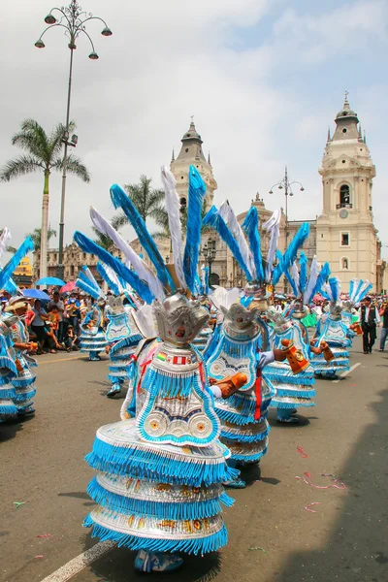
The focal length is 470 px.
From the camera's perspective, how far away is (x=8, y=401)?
5422mm

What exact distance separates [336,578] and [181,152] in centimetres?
7652

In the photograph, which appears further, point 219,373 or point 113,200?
point 219,373

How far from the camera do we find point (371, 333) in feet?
51.4

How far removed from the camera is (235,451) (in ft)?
14.0

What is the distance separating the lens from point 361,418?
694 cm

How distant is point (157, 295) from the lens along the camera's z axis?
2.98m

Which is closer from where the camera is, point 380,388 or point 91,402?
point 91,402

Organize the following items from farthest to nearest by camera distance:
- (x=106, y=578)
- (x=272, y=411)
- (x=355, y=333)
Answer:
1. (x=355, y=333)
2. (x=272, y=411)
3. (x=106, y=578)

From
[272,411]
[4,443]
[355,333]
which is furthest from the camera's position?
[355,333]

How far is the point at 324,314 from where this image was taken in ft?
36.2

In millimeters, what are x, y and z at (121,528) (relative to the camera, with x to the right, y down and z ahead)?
(-398, 1307, 2600)

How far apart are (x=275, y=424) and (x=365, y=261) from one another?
5589 centimetres

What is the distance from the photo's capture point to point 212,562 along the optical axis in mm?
3023

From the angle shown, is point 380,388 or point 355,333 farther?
point 355,333

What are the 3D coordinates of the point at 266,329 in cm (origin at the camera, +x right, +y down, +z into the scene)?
(69, 36, 449)

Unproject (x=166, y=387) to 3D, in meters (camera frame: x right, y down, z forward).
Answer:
(-0.17, 0.58, 2.82)

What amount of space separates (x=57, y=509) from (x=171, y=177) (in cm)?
279

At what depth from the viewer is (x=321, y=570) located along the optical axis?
9.92 ft

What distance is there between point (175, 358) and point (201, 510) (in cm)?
87

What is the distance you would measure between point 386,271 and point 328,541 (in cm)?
7908

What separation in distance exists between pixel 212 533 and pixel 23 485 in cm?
231

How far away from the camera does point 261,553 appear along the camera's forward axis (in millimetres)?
3178
